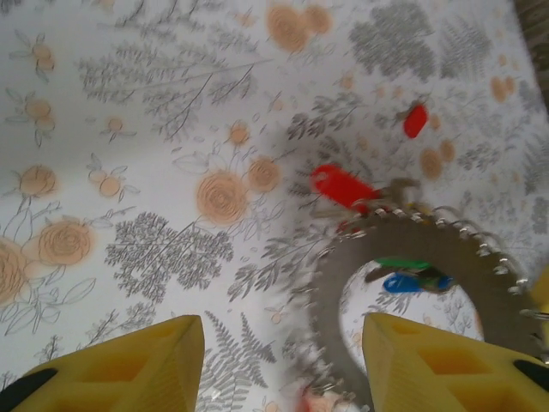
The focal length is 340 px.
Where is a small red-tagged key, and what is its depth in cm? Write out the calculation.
Location: (340, 186)
Endpoints: (336, 201), (351, 175)
Apparent span = sqrt((351 - 336)^2 + (201 - 175)^2) = 30 px
True span ≈ 2.1 cm
Distance from the camera = focal length * true span / apparent span = 340 * 2.1 / 30 = 23.8 cm
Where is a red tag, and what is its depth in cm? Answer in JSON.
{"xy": [416, 120], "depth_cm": 37.6}
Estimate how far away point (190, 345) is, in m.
0.08
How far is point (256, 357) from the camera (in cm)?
25.4
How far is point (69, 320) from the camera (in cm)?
19.8
